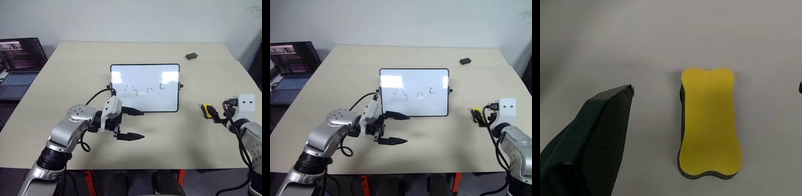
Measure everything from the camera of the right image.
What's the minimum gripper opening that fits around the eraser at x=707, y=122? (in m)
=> around 0.034 m
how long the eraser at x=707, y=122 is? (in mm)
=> around 69 mm
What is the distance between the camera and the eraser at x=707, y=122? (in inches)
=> around 6.4 in
